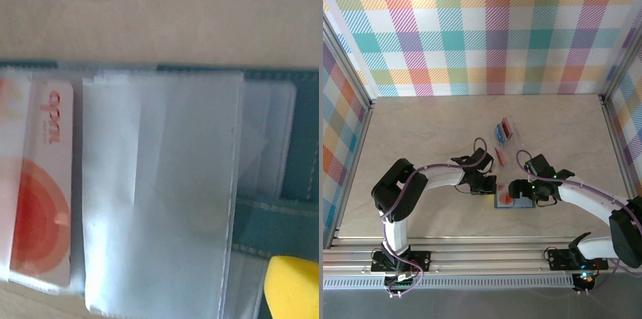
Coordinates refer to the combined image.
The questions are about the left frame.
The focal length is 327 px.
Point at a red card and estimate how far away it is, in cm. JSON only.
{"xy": [49, 226], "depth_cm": 13.5}
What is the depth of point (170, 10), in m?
0.116
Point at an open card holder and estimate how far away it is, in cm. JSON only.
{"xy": [306, 143], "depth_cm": 10.8}
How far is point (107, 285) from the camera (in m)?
0.125
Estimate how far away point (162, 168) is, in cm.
11.1
